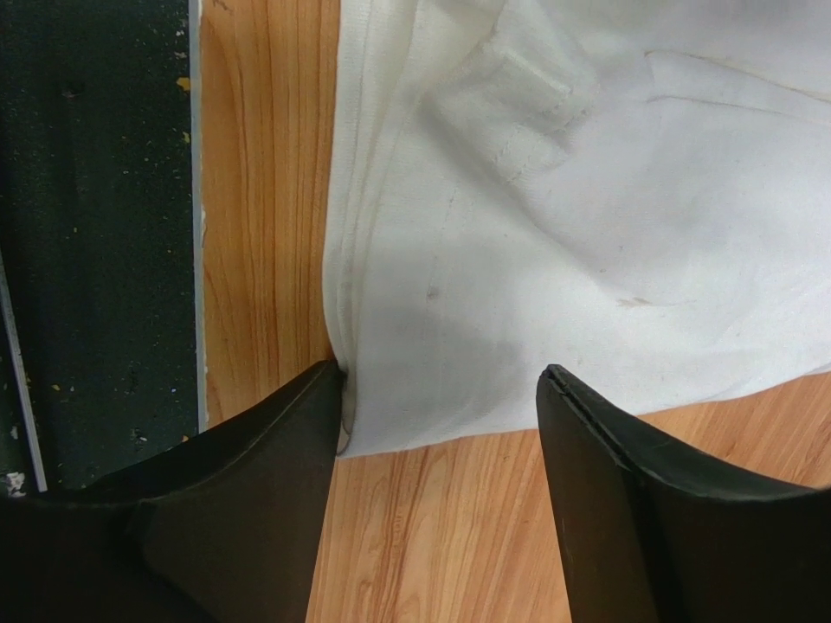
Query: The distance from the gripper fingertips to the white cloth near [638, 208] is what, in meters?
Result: 0.077m
